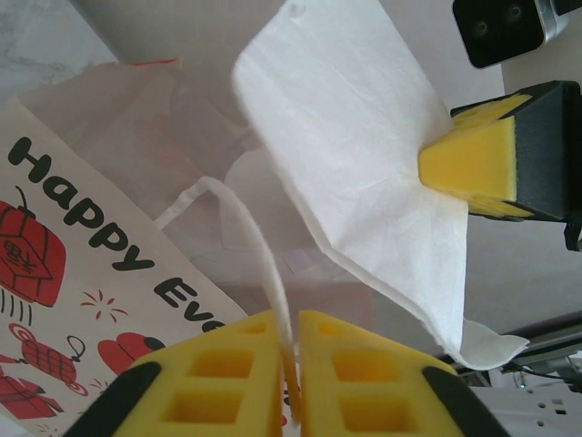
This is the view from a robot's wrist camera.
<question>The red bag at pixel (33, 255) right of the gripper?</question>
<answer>no</answer>
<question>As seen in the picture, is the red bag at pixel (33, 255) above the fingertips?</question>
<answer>Yes.</answer>
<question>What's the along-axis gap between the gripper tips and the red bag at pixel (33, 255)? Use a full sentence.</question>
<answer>In the pointing direction, the distance still to close between the jaws and the red bag at pixel (33, 255) is 62 millimeters.</answer>
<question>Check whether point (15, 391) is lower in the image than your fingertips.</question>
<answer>Yes.</answer>
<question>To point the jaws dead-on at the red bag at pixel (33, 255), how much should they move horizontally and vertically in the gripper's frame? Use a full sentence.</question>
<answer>In the gripper frame, pointing the fingers straight at the red bag at pixel (33, 255) calls for a shift of 120 millimeters to the left and 22 millimeters down.</answer>
